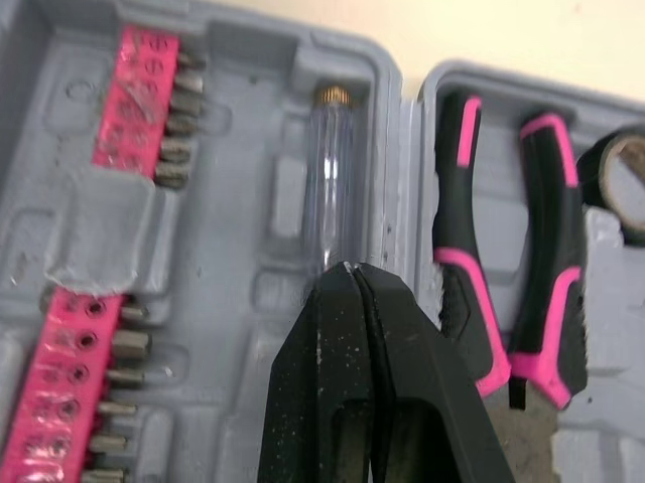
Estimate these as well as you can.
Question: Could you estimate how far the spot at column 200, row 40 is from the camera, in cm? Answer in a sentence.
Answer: The spot at column 200, row 40 sits about 12.2 centimeters away.

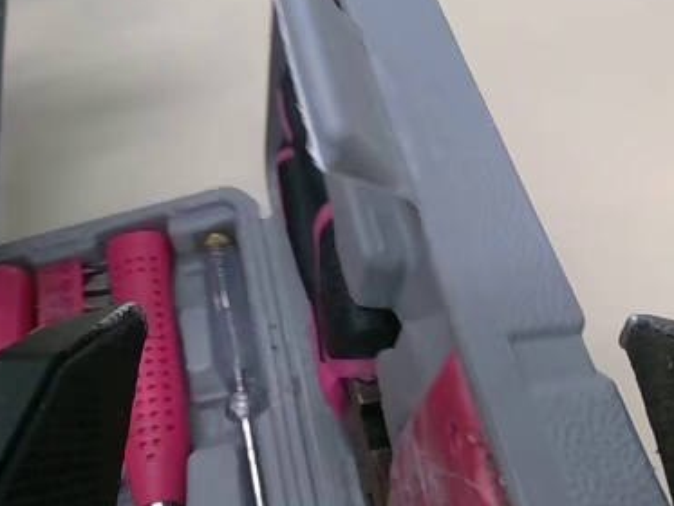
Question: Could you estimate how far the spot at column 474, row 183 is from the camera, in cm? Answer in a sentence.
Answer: The spot at column 474, row 183 sits about 10.5 centimeters away.

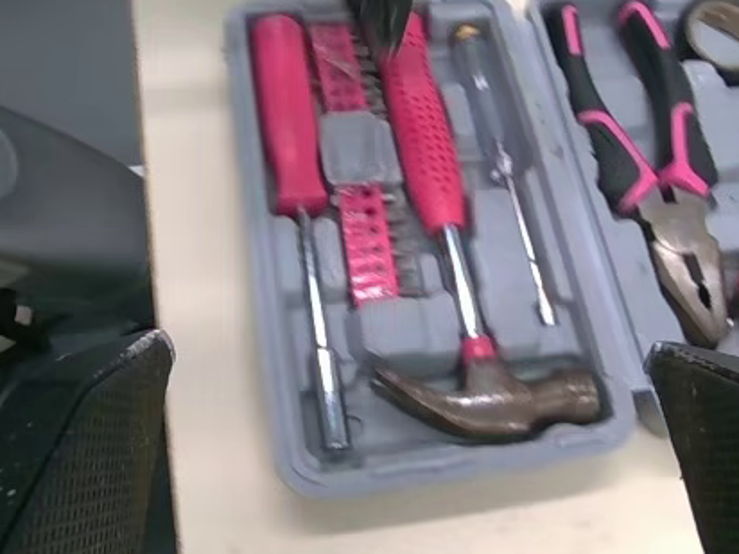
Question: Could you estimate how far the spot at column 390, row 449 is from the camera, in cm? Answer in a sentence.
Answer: The spot at column 390, row 449 sits about 22.6 centimeters away.

